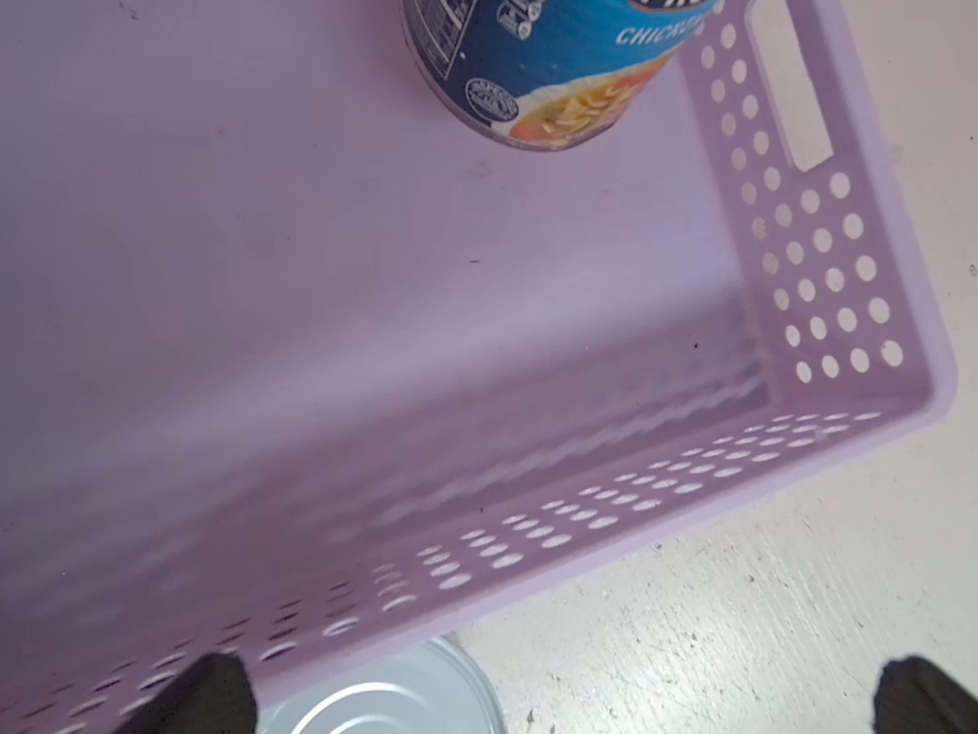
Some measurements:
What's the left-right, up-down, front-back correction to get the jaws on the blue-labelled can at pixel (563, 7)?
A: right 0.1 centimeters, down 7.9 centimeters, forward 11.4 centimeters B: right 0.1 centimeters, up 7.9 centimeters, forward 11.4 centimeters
B
